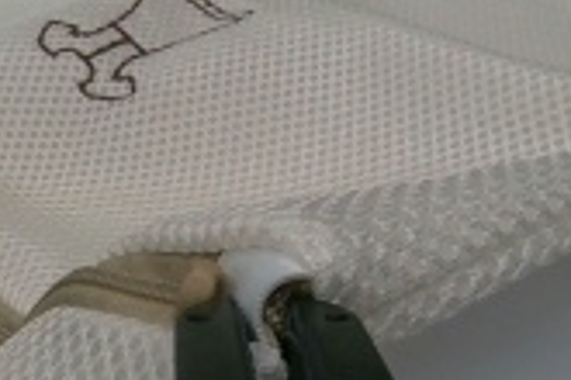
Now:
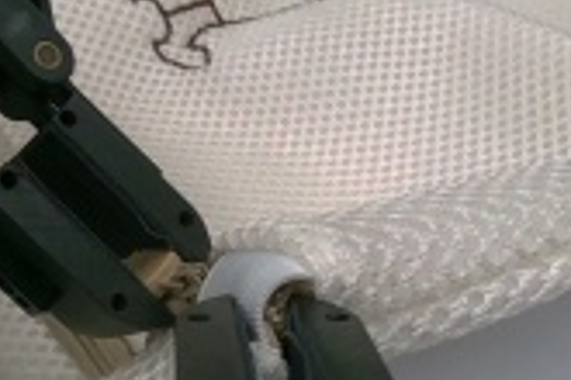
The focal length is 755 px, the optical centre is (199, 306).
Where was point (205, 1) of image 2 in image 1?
[124, 40]
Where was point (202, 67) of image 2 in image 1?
[128, 97]
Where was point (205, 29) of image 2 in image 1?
[128, 61]
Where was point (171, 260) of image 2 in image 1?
moved
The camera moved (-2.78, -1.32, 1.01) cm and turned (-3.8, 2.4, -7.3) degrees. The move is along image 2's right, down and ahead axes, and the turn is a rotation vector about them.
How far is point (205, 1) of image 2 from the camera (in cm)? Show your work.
Same point in image 1: (124, 40)
Lens distortion: small
Corrected for the turn = (124, 40) rotated by (3.8, -2.4, 7.3) degrees = (128, -29)
Disparity in x = 128 - 205 = -77 px
Pixels from centre = 128 - 199 = -71 px
Depth = (focal length · move right - pixels from centre · move ahead) / disparity = (755 · (-2.78) - (-71) · 1.01) / (-77) = (-2098.9 - (-71.71)) / (-77) = -2027.19 / (-77) = 26.3 cm
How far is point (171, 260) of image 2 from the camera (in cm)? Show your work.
Same point in image 1: it moved, so can't triangulate
Depth by eye ≈ 13.9 cm
